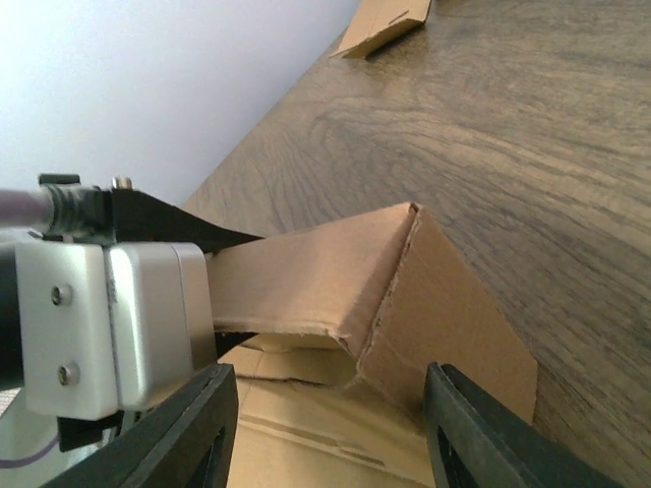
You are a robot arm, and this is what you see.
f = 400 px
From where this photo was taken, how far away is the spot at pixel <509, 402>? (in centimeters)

Looks like 13.0 centimeters.

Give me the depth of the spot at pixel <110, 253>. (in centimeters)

9.8 centimeters, roughly.

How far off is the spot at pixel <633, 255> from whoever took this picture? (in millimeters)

Roughly 150 millimeters.

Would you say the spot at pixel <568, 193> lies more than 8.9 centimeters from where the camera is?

yes

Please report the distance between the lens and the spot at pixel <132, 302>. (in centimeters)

Depth: 9.5 centimeters.

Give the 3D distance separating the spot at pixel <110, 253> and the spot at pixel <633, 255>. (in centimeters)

About 18.0 centimeters, straight-line.

